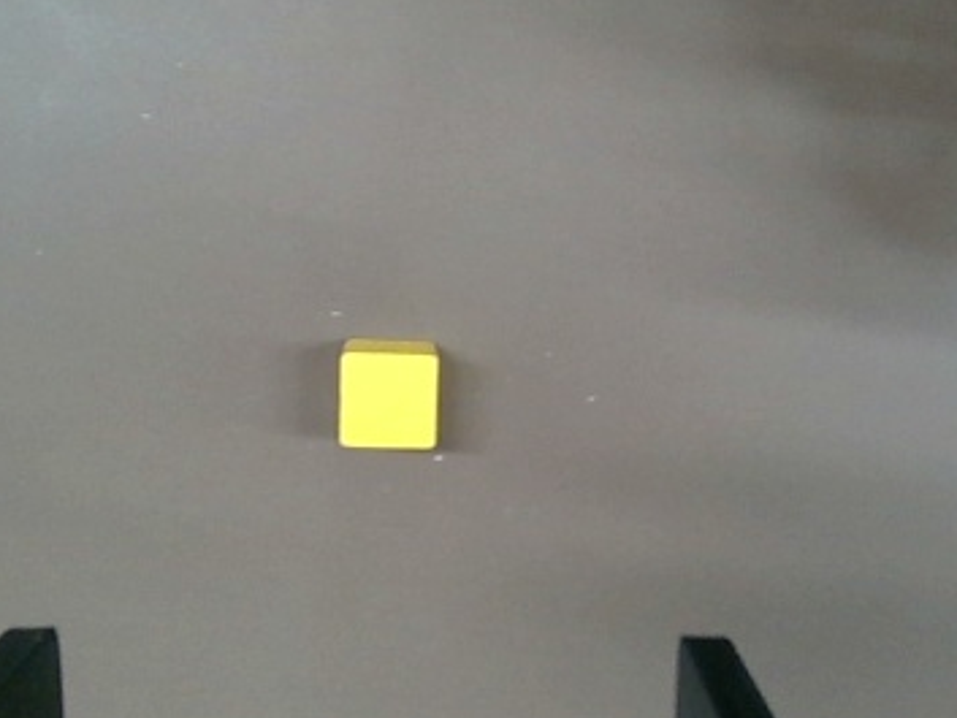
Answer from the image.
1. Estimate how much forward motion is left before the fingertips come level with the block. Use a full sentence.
Along where the gripper points, the separation between its tips and the block is 14.7 in.
